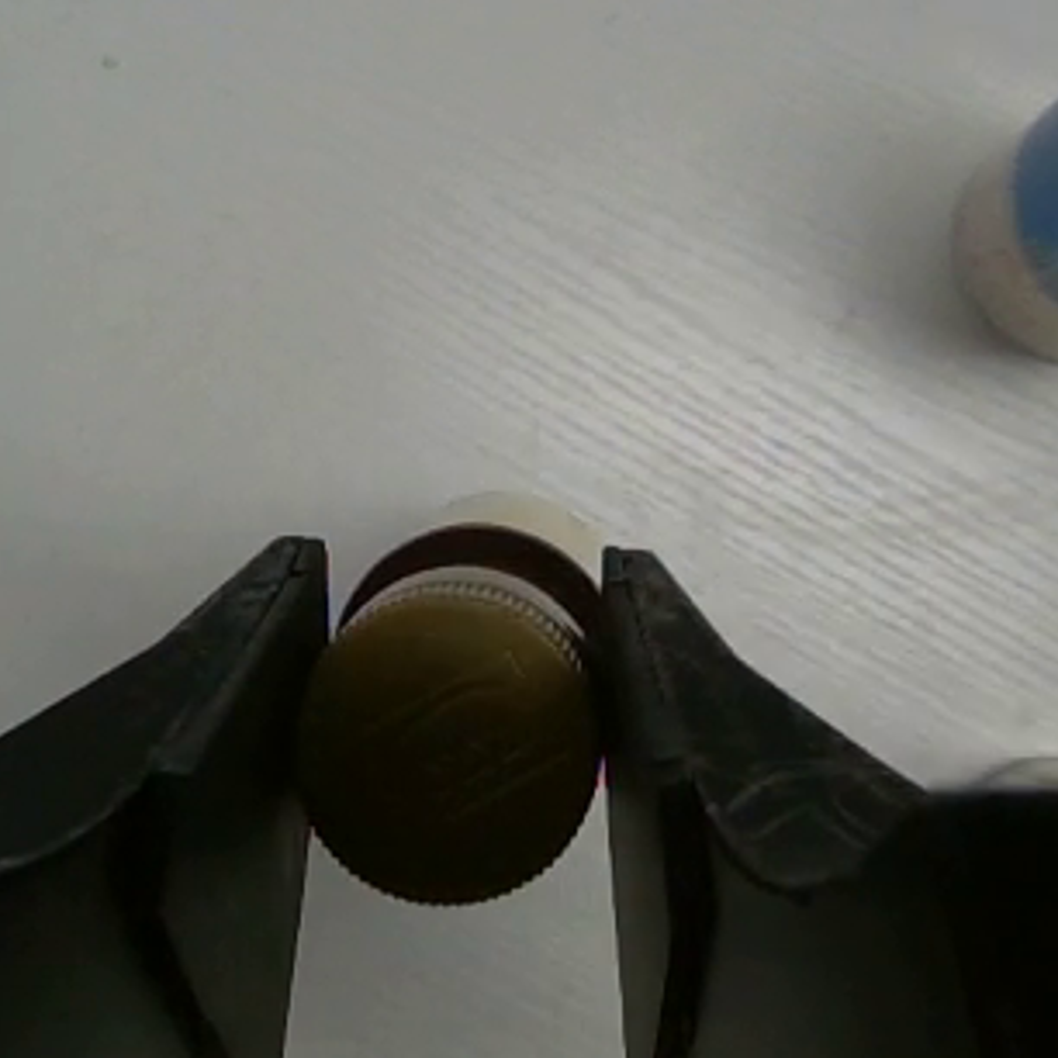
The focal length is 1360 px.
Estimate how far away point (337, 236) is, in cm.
33.7
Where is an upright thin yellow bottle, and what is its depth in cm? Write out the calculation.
Pixel: (444, 752)
Edges: (302, 701), (599, 701)
Apparent size = 599 - 302 = 297 px
Physical size ≈ 2.6 cm
Distance = focal length · physical size / apparent size = 1360 · 2.6 / 297 = 11.9 cm
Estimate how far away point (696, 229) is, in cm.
33.6
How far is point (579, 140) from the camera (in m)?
0.339
